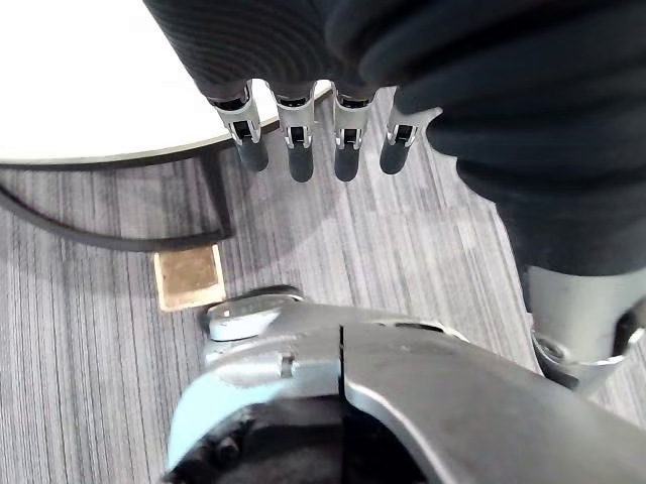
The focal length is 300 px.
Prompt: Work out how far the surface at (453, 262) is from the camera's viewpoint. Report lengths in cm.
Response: 75.2 centimetres

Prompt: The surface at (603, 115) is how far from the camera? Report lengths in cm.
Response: 6.2 centimetres

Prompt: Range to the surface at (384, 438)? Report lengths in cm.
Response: 11.7 centimetres

